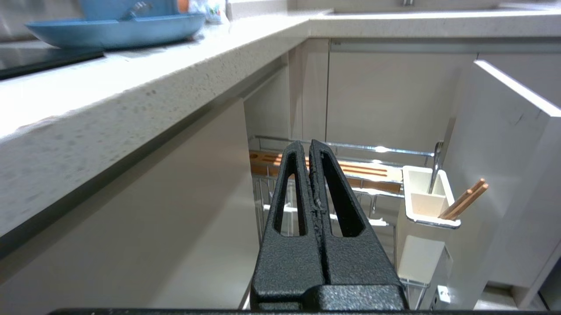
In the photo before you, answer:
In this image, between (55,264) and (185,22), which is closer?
(55,264)

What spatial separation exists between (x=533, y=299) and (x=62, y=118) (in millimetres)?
1262

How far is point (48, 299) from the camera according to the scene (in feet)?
0.547

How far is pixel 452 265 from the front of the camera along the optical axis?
53.5cm

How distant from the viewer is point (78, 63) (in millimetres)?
261

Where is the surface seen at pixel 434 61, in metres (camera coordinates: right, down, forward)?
(0.341, -0.221, 0.617)

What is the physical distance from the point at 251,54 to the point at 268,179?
0.336m

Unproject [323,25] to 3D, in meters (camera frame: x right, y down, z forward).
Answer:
(0.098, -0.309, 0.635)

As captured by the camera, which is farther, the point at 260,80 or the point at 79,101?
the point at 260,80

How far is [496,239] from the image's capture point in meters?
0.398

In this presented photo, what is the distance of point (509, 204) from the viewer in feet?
1.199

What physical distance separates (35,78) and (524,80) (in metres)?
0.801

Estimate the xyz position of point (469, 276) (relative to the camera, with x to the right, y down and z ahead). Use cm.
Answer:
(31.6, 19.0, 46.7)

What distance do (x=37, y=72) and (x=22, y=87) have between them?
2.33 inches

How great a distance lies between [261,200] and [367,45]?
428 millimetres

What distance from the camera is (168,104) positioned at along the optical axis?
21.9 centimetres

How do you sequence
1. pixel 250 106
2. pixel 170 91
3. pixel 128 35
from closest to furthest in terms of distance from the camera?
pixel 170 91
pixel 128 35
pixel 250 106

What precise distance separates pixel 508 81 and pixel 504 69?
0.243 m

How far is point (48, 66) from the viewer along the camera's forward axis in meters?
0.242

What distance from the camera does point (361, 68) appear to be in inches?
26.43

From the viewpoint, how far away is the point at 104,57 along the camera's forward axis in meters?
0.282

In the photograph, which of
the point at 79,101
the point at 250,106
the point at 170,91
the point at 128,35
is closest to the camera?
the point at 79,101

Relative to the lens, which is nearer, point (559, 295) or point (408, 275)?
point (408, 275)
